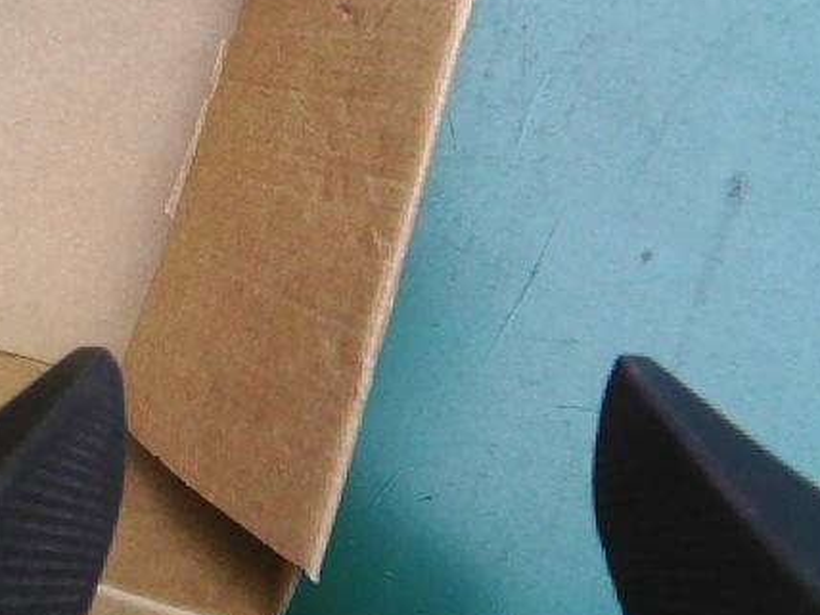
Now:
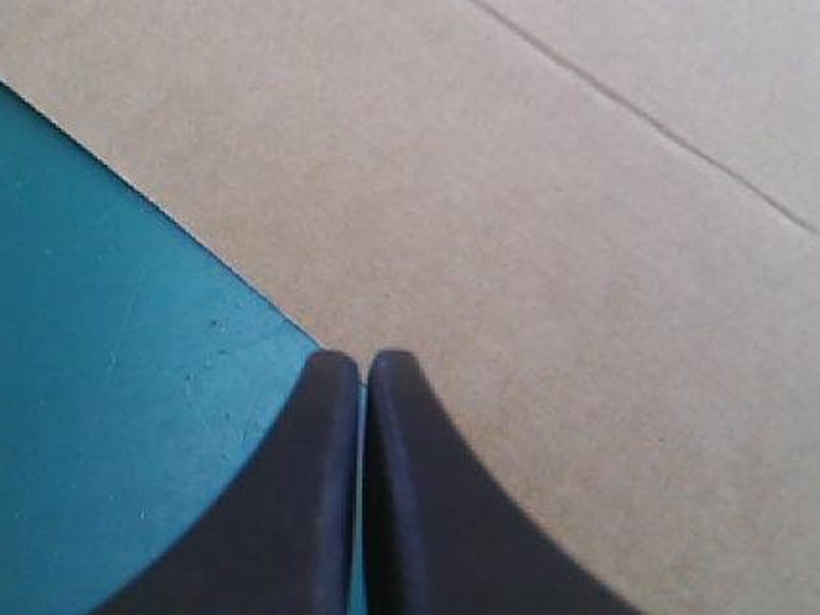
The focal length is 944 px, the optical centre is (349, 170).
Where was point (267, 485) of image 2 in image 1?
on the gripper
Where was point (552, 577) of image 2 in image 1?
on the gripper
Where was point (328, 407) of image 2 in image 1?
on the gripper
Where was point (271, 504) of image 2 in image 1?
on the gripper
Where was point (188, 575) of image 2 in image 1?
on the gripper
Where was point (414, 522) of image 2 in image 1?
on the gripper
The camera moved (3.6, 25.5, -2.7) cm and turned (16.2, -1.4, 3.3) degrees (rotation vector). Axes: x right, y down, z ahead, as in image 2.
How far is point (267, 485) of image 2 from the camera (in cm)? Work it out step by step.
In image 1: it moves with the camera, so can't triangulate
Depth ≈ 8.6 cm
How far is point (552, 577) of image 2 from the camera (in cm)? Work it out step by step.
In image 1: it moves with the camera, so can't triangulate
Depth ≈ 7.2 cm
